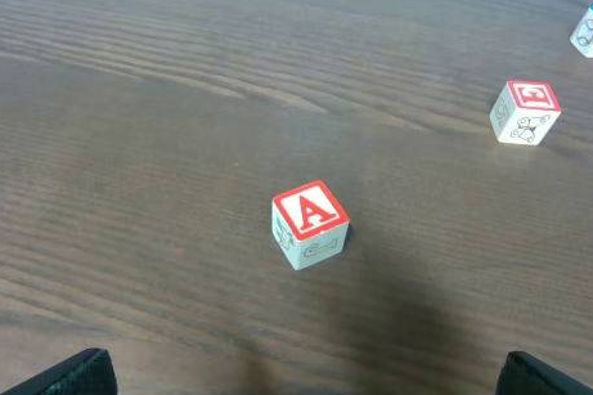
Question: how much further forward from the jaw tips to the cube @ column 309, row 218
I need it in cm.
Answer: 11.6

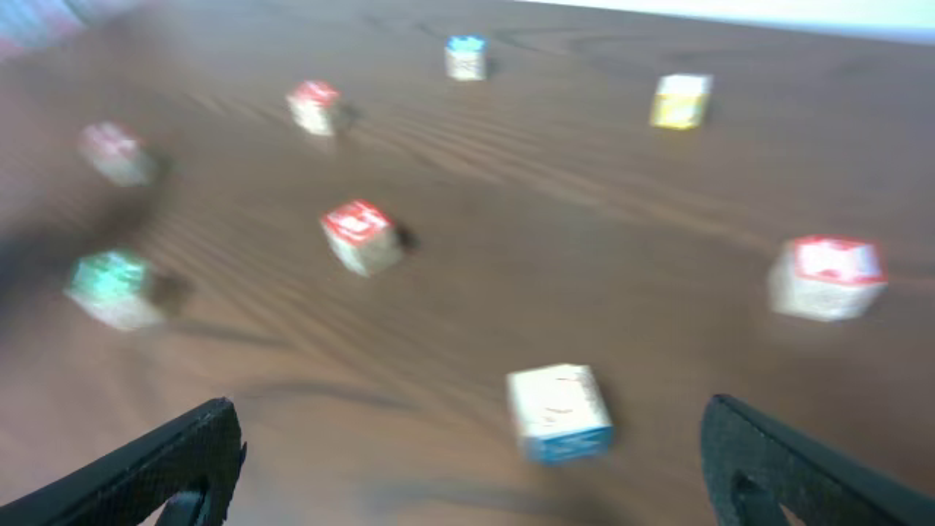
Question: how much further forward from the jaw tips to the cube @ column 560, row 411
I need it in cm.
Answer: 8.5

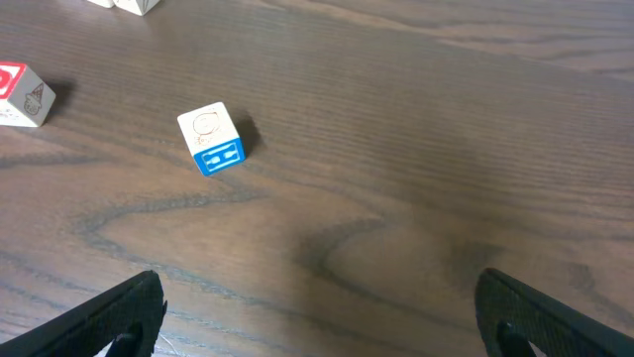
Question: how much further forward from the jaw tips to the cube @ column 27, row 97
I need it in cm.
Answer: 14.0

